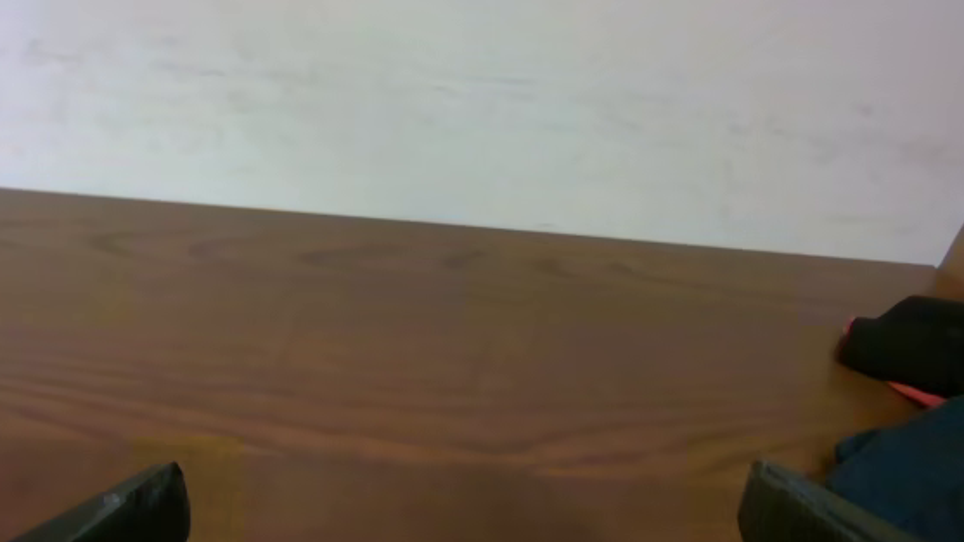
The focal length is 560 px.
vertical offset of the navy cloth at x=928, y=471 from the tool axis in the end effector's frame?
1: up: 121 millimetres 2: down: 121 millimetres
2
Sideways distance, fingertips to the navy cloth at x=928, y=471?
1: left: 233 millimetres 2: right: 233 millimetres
2
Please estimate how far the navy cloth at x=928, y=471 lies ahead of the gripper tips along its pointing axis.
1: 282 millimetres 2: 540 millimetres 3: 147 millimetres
3
